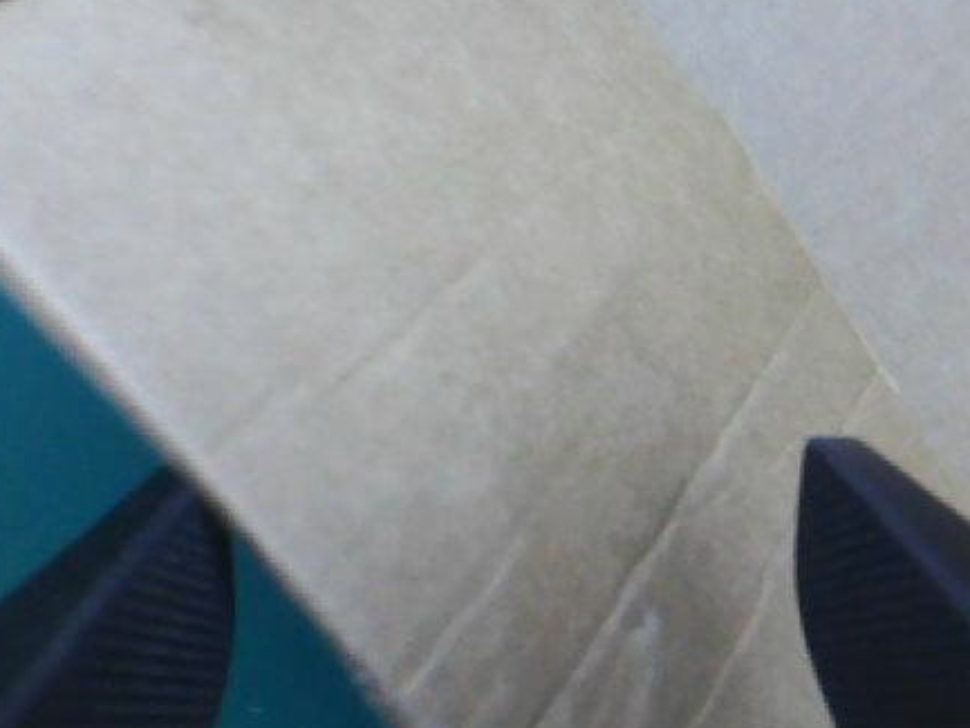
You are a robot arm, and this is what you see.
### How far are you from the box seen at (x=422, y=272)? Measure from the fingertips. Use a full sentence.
Right now, the box seen at (x=422, y=272) is 3.1 cm from the gripper tips.

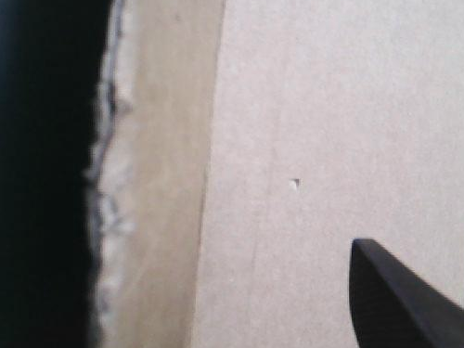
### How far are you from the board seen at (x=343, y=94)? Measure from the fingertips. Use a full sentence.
Right now, the board seen at (x=343, y=94) is 11.3 cm from the gripper tips.

